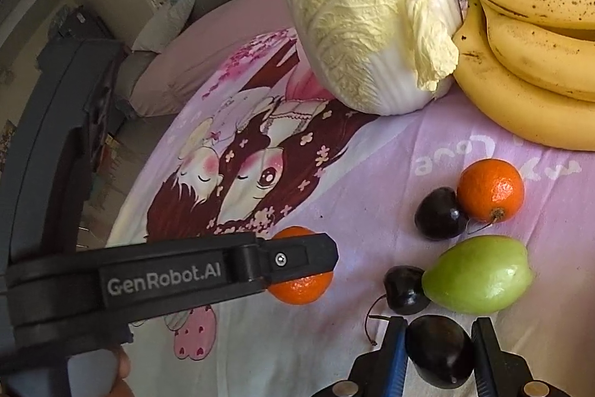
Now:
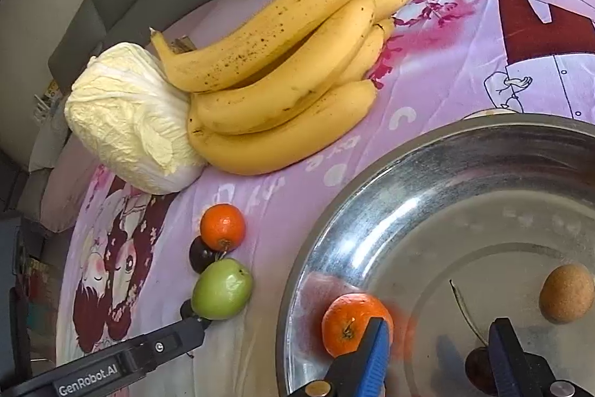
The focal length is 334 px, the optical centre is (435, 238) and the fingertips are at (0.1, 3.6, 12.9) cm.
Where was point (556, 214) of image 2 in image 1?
out of view
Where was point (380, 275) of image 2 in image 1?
out of view
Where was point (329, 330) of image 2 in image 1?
out of view
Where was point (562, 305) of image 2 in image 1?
out of view
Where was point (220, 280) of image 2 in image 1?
[503, 266]
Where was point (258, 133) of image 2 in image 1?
[568, 98]
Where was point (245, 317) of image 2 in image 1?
[506, 318]
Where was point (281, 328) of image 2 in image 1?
out of view
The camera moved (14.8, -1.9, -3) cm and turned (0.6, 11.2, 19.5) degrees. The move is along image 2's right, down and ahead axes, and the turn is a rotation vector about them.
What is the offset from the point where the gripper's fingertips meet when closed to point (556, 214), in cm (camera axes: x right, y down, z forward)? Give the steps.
Same point in image 1: out of view, so can't triangulate
Depth: about 17.5 cm
Right of the camera: about 6.7 cm
Down from the camera: about -1.3 cm
Offset = (right, down, depth) - fingertips = (6.7, -1.3, 17.5) - (0.1, 3.6, 12.9) = (6.6, -4.9, 4.6) cm
If I closed now, would that point be between the fingertips? no
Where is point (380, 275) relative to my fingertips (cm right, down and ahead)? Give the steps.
Same point in image 1: out of view, so can't triangulate
Depth: about 18.7 cm
Right of the camera = (x - centre x) * depth / focal length = (380 - 435) * 18.7 / 334 = -3.1 cm
Down from the camera = (y - centre y) * depth / focal length = (275 - 238) * 18.7 / 334 = 2.1 cm
Offset = (right, down, depth) - fingertips = (-3.1, 2.1, 18.7) - (0.1, 3.6, 12.9) = (-3.2, -1.5, 5.8) cm
If I closed now, would that point be between the fingertips? no
